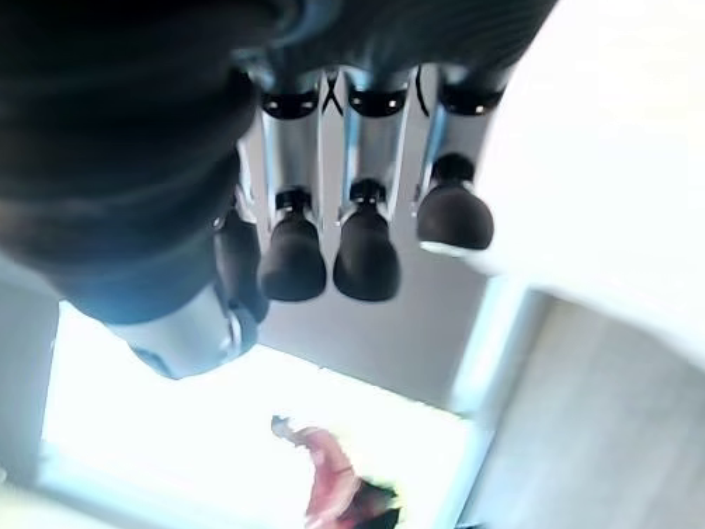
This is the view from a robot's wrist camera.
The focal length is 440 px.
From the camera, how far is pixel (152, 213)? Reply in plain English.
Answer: Pixel (152, 213) sits about 6.4 centimetres away.
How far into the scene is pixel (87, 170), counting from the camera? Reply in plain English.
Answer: Maybe 5.5 centimetres.
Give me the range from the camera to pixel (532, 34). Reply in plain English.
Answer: The camera is 8.7 centimetres from pixel (532, 34).
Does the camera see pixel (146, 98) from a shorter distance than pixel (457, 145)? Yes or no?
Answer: Yes
